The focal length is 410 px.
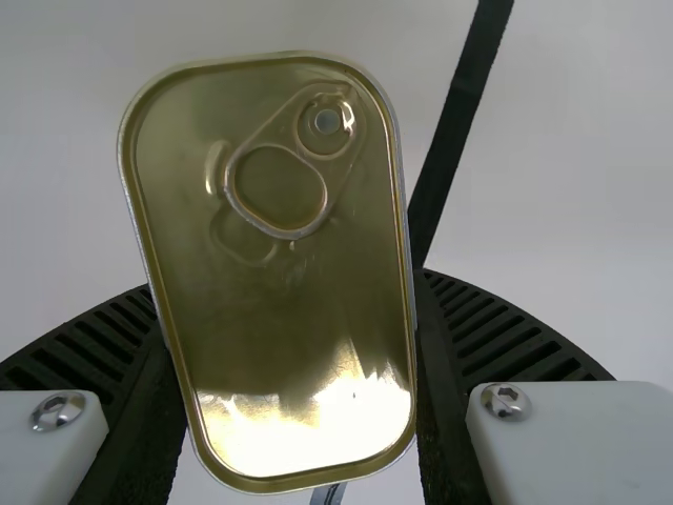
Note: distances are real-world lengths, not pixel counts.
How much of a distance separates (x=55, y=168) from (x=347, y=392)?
19.4cm

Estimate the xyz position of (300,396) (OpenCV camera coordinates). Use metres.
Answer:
(-0.008, 0.032, 0.091)

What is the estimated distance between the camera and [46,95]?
198mm

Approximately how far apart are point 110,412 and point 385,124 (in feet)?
0.24

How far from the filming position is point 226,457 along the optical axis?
0.09 metres

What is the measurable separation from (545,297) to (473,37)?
154 millimetres

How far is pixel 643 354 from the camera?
0.855 ft

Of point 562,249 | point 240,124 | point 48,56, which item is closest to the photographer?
point 240,124

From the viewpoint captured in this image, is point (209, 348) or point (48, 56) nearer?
point (209, 348)

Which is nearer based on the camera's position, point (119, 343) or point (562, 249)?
point (119, 343)

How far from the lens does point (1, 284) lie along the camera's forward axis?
20.5 centimetres

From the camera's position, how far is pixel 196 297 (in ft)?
0.28

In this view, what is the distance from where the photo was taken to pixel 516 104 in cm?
22.9

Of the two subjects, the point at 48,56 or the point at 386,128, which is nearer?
the point at 386,128

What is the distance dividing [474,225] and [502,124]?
0.06 metres

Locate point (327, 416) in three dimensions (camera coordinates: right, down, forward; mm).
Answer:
(-2, 37, 92)

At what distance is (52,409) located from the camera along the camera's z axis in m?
0.06

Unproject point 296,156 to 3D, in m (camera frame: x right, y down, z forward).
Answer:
(-0.008, -0.019, 0.083)

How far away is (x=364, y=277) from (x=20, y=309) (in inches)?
8.13

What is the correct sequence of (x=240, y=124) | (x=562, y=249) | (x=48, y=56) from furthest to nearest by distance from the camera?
(x=562, y=249) > (x=48, y=56) > (x=240, y=124)

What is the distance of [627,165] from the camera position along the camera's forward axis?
24.3cm

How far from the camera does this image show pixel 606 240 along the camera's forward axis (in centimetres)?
24.7

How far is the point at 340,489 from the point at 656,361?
0.22m
